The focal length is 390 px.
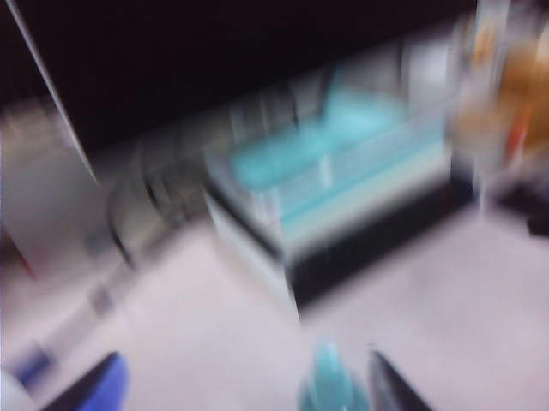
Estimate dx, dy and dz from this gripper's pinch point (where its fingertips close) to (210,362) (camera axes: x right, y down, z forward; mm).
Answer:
(-61, 115, 288)

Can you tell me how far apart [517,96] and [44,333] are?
0.690 m

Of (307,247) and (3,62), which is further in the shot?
(3,62)

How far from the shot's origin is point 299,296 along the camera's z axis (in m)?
0.397

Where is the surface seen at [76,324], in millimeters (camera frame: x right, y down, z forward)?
(-238, 138, 455)

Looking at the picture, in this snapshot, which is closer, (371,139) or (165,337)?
(165,337)

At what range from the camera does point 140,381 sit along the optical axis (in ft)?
1.239

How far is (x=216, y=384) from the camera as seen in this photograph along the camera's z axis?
0.363 m

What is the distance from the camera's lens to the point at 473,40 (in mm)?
550

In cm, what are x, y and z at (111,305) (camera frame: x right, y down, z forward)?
(-20.5, 11.9, 47.2)

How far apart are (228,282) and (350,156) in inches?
8.43

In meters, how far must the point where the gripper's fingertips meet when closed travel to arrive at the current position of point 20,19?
0.289

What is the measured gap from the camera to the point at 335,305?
41.8cm

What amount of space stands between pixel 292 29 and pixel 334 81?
79mm

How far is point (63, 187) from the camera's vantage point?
47.8 cm

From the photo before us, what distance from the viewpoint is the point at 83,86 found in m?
0.301

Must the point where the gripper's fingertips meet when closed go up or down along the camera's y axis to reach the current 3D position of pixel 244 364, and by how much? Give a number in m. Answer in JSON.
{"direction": "down", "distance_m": 0.114}

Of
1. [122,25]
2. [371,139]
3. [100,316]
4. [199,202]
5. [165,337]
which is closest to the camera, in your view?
[122,25]

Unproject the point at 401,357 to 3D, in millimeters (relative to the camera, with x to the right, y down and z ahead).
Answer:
(109, 137, 355)

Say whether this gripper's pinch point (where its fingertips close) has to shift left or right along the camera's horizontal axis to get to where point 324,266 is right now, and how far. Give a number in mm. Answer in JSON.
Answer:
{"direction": "right", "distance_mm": 54}

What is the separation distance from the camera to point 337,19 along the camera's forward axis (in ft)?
1.326

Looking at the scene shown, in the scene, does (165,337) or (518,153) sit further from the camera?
(518,153)

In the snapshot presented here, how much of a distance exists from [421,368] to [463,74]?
432 millimetres

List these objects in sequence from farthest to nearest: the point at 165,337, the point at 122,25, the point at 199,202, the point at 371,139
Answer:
the point at 199,202 → the point at 371,139 → the point at 165,337 → the point at 122,25

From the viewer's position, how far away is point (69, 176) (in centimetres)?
47.7

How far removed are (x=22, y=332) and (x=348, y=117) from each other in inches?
19.82

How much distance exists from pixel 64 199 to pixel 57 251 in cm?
7.6
